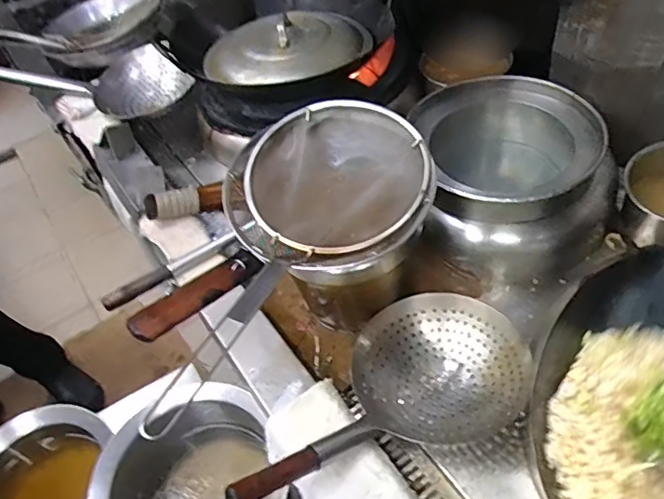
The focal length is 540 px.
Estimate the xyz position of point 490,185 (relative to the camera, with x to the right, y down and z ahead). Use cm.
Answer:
(29.7, -11.9, 100.9)

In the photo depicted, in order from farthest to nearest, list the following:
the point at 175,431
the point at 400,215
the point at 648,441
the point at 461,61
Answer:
the point at 461,61, the point at 175,431, the point at 400,215, the point at 648,441

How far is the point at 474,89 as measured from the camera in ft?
3.08

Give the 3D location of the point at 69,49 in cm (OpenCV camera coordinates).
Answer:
(-69.8, -52.9, 145.7)

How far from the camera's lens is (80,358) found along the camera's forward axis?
1.76 metres

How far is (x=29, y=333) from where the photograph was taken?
162.7 centimetres

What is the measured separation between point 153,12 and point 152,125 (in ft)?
1.28

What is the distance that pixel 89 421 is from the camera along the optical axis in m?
0.94

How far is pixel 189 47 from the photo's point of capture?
1149mm

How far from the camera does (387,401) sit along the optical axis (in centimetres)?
74.6

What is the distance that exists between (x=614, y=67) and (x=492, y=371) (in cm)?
52.2

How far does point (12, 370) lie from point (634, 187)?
182.2 cm

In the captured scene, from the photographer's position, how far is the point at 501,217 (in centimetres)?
87.8

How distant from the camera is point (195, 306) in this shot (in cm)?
58.9

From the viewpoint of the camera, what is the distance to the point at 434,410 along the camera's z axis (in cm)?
74.7

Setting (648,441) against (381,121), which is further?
(381,121)

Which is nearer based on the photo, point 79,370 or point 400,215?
point 400,215

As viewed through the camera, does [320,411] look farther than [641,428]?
Yes

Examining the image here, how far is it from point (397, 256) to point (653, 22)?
52.1cm

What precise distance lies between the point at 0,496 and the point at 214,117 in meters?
0.80

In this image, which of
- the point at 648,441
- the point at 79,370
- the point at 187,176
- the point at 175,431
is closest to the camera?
the point at 648,441

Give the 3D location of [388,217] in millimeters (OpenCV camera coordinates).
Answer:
(73, -41, 696)

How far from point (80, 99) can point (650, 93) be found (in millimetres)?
1179
